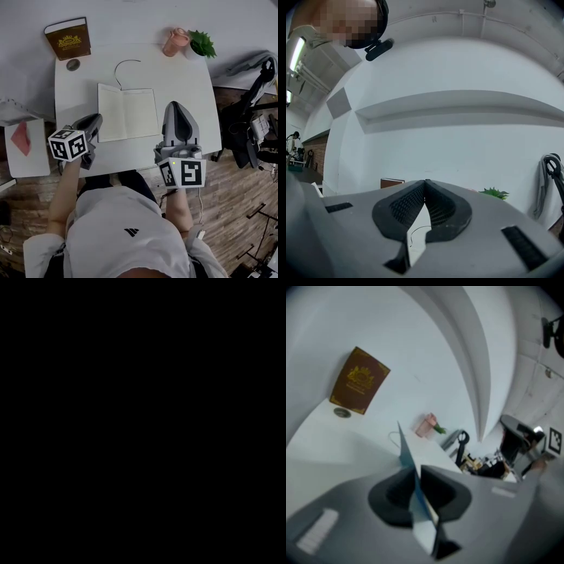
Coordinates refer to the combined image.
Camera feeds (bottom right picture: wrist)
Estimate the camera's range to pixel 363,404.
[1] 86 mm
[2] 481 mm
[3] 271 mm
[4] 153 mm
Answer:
3
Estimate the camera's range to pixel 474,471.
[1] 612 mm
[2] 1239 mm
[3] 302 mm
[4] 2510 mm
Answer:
2
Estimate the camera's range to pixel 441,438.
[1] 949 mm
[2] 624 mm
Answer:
1
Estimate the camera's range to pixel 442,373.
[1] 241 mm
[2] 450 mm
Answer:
2
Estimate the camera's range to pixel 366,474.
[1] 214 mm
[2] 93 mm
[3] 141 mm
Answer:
3
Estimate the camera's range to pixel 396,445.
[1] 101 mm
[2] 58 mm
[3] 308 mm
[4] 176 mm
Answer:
3
